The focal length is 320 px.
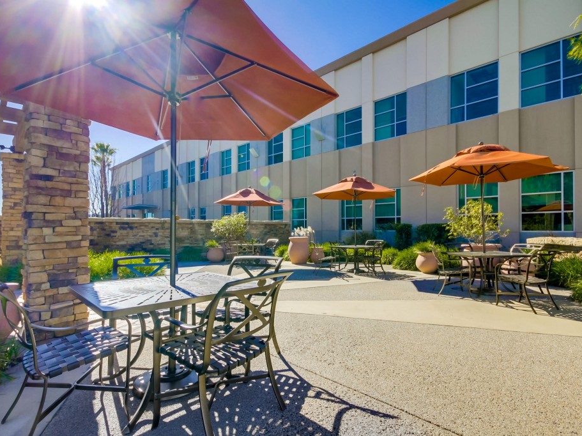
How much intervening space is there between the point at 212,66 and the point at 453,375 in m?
3.74

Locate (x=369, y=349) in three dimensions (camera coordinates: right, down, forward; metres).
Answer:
(0.87, 1.45, 3.48)

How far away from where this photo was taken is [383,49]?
1448 centimetres

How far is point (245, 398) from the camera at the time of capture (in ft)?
8.58

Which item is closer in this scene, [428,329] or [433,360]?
[433,360]

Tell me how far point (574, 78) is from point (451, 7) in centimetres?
516

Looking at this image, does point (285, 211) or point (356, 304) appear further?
point (285, 211)

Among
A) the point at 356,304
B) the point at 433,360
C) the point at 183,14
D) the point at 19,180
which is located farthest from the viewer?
the point at 19,180

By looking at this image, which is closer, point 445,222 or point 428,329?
point 428,329

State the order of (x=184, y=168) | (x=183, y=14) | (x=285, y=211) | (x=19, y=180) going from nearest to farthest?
1. (x=183, y=14)
2. (x=19, y=180)
3. (x=285, y=211)
4. (x=184, y=168)

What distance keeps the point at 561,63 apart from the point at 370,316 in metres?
11.2

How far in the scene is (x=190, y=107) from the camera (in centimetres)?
371

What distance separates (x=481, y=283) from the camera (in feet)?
19.6

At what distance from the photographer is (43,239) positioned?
12.2ft

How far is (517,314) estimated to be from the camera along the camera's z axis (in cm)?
471

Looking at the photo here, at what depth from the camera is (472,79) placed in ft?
39.0

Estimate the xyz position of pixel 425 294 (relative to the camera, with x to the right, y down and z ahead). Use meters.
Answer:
(2.63, 1.50, 6.15)

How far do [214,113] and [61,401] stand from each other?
9.90ft

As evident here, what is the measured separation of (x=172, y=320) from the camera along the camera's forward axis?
2300 mm

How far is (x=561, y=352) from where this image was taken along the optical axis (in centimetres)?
326

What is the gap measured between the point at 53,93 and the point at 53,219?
151 centimetres

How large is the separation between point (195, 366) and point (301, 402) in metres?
0.93

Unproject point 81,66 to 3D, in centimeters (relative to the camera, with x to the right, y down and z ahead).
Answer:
(-176, -128, 274)
